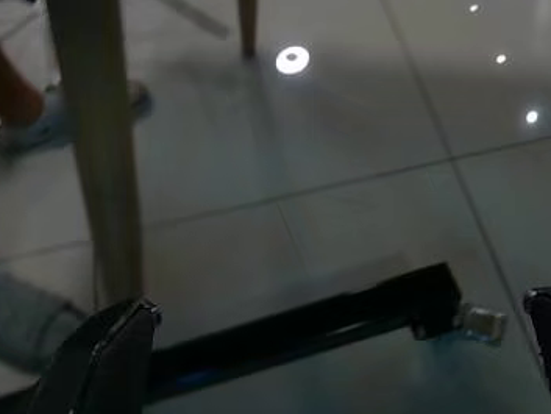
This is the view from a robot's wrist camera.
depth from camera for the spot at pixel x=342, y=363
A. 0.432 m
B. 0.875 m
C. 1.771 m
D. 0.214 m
B. 0.875 m
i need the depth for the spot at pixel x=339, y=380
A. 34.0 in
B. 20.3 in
A. 34.0 in
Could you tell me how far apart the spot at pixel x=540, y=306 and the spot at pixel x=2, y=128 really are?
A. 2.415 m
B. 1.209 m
B. 1.209 m
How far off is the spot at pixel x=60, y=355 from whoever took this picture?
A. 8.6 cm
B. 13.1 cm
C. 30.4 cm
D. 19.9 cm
A. 8.6 cm
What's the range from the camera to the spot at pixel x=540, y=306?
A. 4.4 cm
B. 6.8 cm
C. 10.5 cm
C. 10.5 cm
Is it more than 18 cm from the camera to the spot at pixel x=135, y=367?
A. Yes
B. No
B. No
